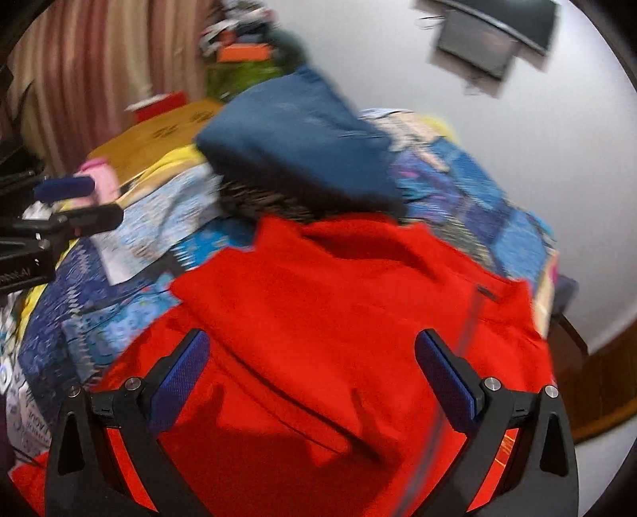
further back: point 502,248 or point 268,231 = Point 502,248
sensor-to-point 492,203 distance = 19.9 inches
point 229,94/point 289,320 farther from lens = Point 229,94
camera-nearest of point 434,450 and point 398,153 = Point 434,450
distance point 492,203 to point 434,450 = 24.3 inches
point 398,153 → point 289,320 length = 19.6 inches
